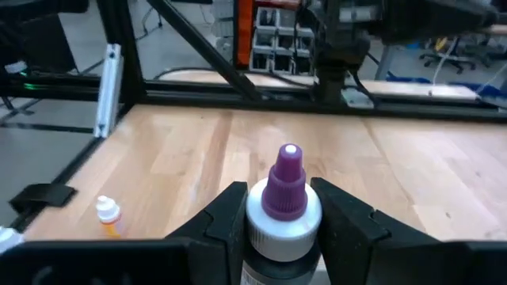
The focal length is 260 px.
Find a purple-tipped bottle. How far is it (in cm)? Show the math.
Position in the image: (283, 194)
Edge pixels: (284, 145), (284, 220)
Apparent size = 220 - 145 = 75 px
True size ~ 2.4 cm
Distance = focal length * true size / apparent size = 260 * 2.4 / 75 = 8.3 cm
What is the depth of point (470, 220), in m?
0.293
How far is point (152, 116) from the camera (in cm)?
44.1
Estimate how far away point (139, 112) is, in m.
0.450
